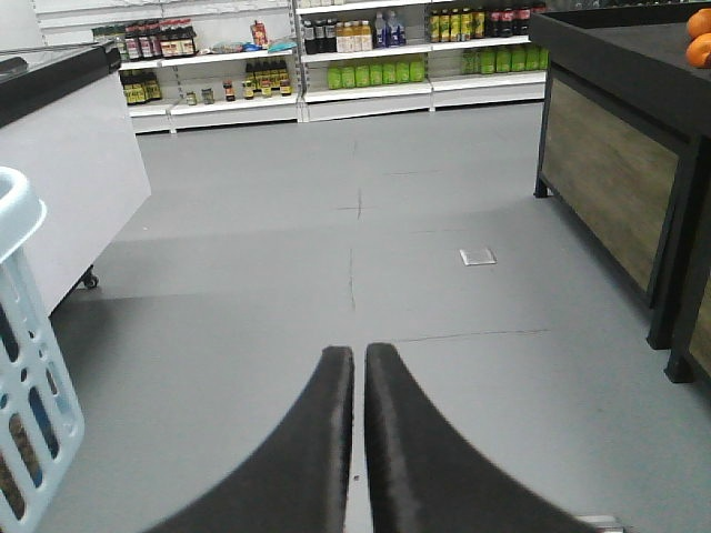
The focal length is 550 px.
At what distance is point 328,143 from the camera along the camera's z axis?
3472mm

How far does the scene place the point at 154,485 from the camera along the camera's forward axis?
1.257 metres

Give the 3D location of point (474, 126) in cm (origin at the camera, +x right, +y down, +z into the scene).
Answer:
(78.3, -79.6, 353.9)

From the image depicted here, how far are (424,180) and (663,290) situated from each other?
149.3 cm

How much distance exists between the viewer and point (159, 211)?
2705 mm

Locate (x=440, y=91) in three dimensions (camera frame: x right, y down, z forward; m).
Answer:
(0.615, -1.112, 3.873)

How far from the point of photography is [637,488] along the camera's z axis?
3.750ft

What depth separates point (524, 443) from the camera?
1272 millimetres

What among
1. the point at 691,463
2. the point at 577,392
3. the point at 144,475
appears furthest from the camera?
the point at 577,392

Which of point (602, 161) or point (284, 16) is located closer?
point (602, 161)

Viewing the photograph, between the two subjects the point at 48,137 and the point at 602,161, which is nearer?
the point at 48,137

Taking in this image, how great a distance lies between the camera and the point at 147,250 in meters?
2.331

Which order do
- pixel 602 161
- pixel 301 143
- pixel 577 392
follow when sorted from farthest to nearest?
pixel 301 143 > pixel 602 161 > pixel 577 392

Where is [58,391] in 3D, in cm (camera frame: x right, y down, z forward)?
(-17.6, 8.5, 33.4)

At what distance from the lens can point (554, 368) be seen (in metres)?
1.483

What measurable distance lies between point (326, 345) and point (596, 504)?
814mm

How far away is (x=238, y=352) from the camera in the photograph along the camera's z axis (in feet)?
5.449

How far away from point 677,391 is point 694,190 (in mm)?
498

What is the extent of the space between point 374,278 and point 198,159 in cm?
187.1

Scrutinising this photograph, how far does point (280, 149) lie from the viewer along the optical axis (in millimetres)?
3441

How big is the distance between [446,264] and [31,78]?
1.387 metres

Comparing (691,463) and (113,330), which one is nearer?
(691,463)

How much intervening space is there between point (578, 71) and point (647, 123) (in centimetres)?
39.1
